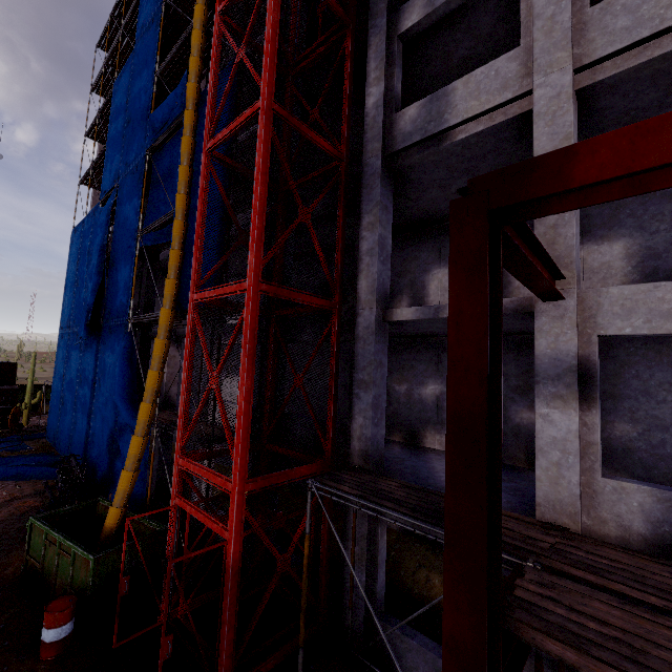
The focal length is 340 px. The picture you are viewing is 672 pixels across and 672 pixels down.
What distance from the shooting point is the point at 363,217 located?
873 cm

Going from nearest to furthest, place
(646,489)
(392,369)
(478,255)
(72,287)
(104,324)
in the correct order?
(478,255), (646,489), (392,369), (104,324), (72,287)

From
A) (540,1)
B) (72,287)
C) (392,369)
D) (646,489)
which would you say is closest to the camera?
(646,489)

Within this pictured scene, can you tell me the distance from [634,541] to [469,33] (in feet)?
39.3

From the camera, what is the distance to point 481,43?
939 cm

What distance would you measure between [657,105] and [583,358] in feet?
17.0

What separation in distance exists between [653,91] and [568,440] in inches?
252

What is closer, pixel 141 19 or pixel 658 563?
pixel 658 563

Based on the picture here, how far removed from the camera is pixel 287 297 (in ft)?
24.9

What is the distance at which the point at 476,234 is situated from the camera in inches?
109

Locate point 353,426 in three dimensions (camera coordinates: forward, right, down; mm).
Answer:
(8266, 426, 2234)

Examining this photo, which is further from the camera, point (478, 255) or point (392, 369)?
point (392, 369)

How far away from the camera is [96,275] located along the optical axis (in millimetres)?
17969

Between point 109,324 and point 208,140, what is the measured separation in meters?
12.3

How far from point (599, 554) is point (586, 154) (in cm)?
490

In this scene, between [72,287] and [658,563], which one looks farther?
[72,287]

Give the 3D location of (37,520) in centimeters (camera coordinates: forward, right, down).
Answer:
(936, -832, 513)

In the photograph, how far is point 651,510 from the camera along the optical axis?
4777 millimetres

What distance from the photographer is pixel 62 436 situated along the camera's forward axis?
70.0 ft

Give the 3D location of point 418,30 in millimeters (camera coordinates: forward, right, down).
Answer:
(8656, 2123, -7858)

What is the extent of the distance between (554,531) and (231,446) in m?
5.67

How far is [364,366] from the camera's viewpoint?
822cm

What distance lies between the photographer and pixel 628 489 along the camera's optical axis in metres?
4.96
